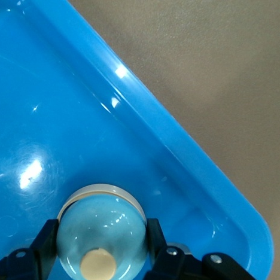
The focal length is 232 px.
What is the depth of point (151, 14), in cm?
15.5
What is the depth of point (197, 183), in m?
0.138
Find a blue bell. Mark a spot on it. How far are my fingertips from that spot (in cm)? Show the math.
Where the fingertips would meet: pixel (102, 228), depth ≈ 16.4 cm
Blue bell: pixel (101, 239), depth ≈ 12.8 cm
Forward = object depth - fingertip depth = 12.8 - 16.4 = -3.6 cm
Right of the fingertips ≈ 0.2 cm
Down from the fingertips ≈ -0.7 cm
Distance = √(forward² + right² + down²) = √((-3.6)² + 0.2² + (-0.7)²) = 3.7 cm
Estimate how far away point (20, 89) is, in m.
0.160
